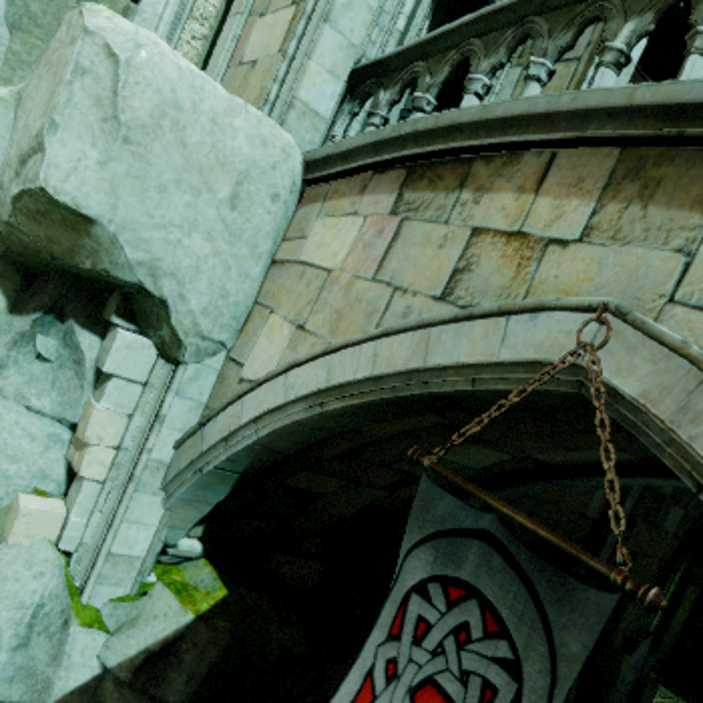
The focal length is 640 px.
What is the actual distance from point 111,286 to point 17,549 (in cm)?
304

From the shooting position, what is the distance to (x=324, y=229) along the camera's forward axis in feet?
22.1

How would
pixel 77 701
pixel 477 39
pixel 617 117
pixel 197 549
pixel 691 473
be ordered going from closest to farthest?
pixel 691 473 → pixel 617 117 → pixel 477 39 → pixel 77 701 → pixel 197 549

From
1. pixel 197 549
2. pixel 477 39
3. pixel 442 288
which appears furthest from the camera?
pixel 197 549

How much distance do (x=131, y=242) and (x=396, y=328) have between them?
2.79 meters

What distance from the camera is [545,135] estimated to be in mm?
4607

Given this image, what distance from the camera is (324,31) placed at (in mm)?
7243

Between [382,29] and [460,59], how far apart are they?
9.06 meters

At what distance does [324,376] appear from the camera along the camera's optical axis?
567cm

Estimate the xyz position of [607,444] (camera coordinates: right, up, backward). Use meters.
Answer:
(1.38, -0.51, -3.36)

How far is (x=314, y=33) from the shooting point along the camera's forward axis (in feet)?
24.0

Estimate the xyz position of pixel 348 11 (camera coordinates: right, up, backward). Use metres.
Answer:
(-0.01, 3.61, -7.33)

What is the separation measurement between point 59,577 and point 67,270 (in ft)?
11.2

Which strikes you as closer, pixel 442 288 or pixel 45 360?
pixel 442 288

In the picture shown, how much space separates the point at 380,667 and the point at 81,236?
4670 millimetres

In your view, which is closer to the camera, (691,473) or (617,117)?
(691,473)

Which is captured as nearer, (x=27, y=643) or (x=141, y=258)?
(x=141, y=258)

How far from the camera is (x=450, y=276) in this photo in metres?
5.04

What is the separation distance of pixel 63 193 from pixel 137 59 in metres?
1.29

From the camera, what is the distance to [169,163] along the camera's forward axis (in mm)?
6123

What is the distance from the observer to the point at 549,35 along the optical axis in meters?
5.45

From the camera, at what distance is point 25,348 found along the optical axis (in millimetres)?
7546

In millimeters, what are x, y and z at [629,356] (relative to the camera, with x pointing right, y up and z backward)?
(1554, -40, -3515)
